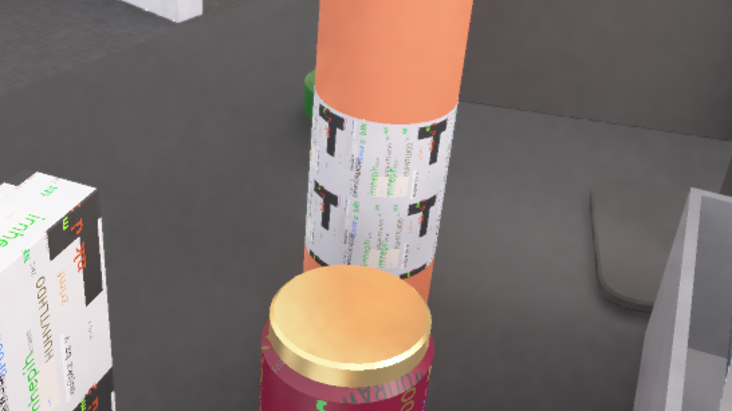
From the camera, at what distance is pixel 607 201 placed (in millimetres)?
778

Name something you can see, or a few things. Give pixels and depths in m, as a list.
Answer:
- bottle (388,75): 0.534 m

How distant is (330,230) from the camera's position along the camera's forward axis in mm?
604

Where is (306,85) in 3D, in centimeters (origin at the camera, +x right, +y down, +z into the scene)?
(-5.3, -10.8, 86.0)

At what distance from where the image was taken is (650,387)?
0.52 m

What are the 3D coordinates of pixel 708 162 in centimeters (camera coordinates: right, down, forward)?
(31.6, -4.0, 86.9)

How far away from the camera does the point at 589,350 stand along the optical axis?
0.64m

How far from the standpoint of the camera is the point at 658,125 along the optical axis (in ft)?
2.24

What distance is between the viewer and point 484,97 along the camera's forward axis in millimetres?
691

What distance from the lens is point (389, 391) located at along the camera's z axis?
46.2cm

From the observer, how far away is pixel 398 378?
46.6cm
